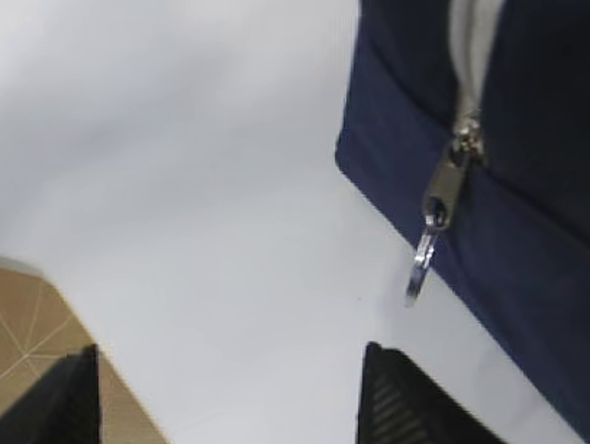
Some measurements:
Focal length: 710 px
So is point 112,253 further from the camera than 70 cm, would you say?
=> No.
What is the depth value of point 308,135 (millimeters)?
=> 315 mm.
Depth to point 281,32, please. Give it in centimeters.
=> 35.0 cm.
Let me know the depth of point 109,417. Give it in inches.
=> 42.0 in.
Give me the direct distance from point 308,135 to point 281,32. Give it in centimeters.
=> 6.5 cm.
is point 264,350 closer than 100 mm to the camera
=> No.
